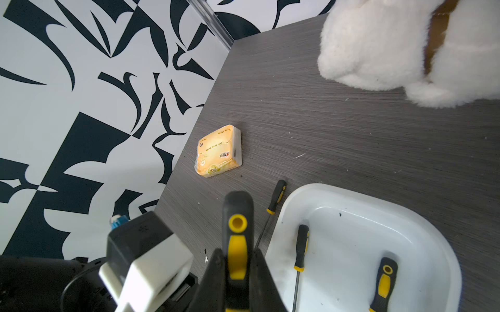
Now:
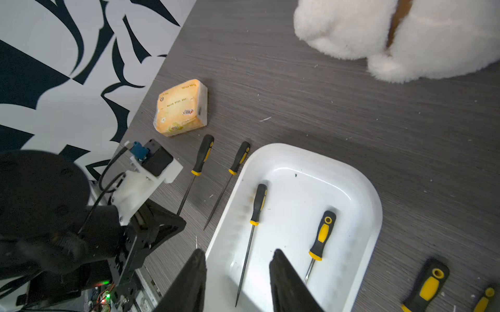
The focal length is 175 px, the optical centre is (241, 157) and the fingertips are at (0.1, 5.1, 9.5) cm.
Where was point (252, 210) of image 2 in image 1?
[295, 254]
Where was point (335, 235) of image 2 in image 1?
[400, 288]
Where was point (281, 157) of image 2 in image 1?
[321, 197]
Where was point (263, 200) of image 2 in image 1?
[306, 243]
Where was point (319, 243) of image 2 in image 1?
[380, 298]
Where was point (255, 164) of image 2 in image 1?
[294, 205]
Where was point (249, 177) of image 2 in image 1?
[289, 218]
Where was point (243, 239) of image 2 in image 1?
[288, 287]
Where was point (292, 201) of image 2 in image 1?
[340, 245]
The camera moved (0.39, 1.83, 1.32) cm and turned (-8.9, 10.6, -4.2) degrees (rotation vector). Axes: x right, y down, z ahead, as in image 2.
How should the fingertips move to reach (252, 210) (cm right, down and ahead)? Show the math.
In image 1: (295, 254)
Lens distortion: small, but non-square pixels can throw off triangulation
Depth by eye ≈ 29.1 cm
Right of the camera ≈ 1.9 cm
Down from the camera ≈ 8.2 cm
From the fingertips = (right, down, depth) - fingertips = (1.9, 8.2, 29.1) - (0.1, 5.1, 9.5) = (1.8, 3.1, 19.6) cm
If I closed now, would that point be between the fingertips? no
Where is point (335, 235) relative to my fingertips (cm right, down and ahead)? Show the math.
In image 1: (400, 288)
Lens distortion: small, but non-square pixels can throw off triangulation
Depth by eye ≈ 23.4 cm
Right of the camera ≈ 12.6 cm
Down from the camera ≈ 9.8 cm
From the fingertips = (right, down, depth) - fingertips = (12.6, 9.8, 23.4) - (0.1, 5.1, 9.5) = (12.5, 4.7, 13.9) cm
If I closed now, would that point be between the fingertips? no
